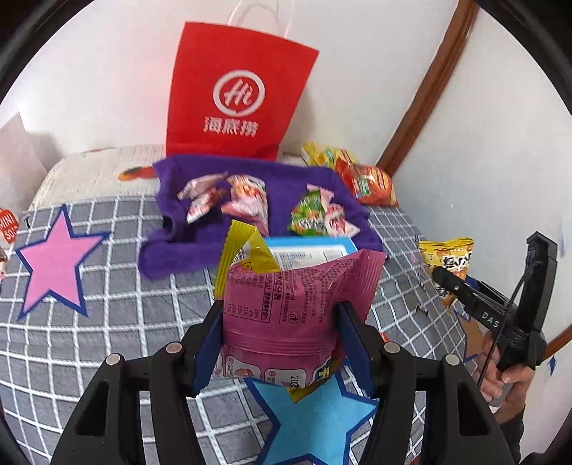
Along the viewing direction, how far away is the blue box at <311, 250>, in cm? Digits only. 24.6
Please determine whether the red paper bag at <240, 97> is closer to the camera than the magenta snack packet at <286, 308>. no
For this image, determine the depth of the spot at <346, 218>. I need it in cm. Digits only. 39.4
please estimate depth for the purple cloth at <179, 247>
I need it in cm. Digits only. 21.9
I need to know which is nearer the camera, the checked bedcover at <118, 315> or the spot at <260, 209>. checked bedcover at <118, 315>
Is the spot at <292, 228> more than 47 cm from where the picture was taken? no
